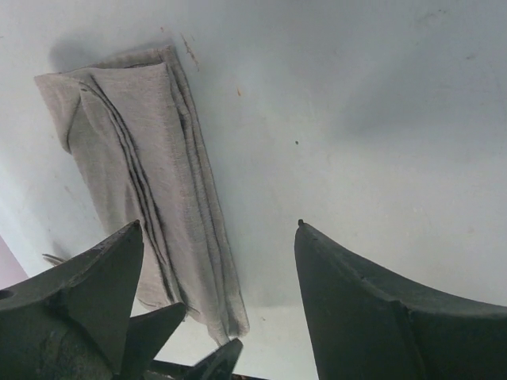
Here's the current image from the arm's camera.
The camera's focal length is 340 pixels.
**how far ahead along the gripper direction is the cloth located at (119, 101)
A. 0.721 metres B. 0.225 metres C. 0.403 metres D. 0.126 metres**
D.

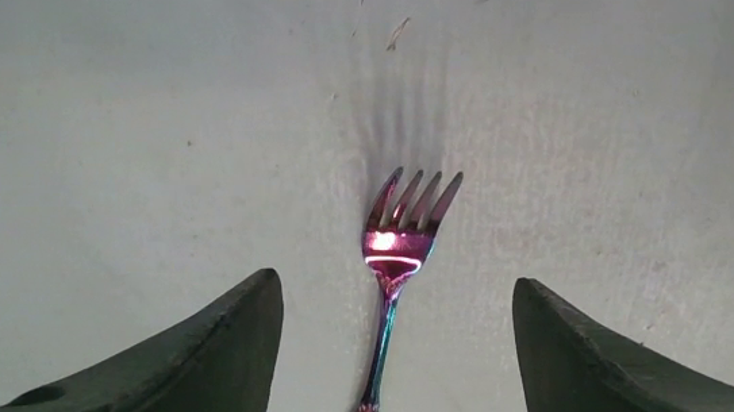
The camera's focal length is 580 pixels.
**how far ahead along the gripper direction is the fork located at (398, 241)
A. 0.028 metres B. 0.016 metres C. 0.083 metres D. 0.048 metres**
D.

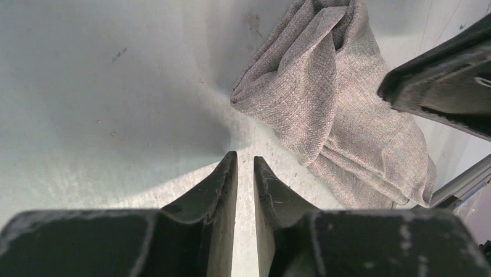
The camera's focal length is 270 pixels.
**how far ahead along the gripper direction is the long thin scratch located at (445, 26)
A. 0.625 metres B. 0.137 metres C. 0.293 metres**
B.

